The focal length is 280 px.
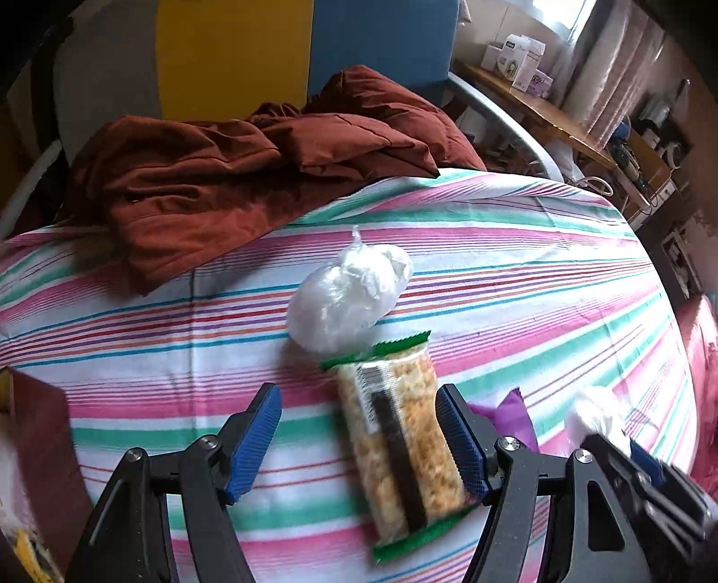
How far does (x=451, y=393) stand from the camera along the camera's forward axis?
0.103 meters

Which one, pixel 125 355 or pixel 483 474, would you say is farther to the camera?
pixel 125 355

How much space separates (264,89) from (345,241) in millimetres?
593

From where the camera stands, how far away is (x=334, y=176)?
176mm

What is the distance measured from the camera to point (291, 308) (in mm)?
133

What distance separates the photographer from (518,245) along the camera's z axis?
0.218 metres

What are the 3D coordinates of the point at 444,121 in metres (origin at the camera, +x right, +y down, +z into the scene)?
(0.143, -0.316, 0.356)

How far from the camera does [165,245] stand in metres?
0.125

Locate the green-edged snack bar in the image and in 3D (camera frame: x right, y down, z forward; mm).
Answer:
(400, 444), at (20, 61, 117)

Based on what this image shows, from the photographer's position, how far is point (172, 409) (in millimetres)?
119

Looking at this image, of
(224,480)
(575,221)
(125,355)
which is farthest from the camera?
(575,221)

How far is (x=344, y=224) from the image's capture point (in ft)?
0.625

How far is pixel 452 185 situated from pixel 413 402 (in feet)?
0.630

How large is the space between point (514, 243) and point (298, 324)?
0.674 feet

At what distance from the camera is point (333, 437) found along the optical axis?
0.131 m

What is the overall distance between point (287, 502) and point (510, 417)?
0.413 ft

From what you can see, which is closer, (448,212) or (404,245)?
(404,245)

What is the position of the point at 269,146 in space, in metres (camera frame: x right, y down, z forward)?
(-0.063, -0.120, 0.163)
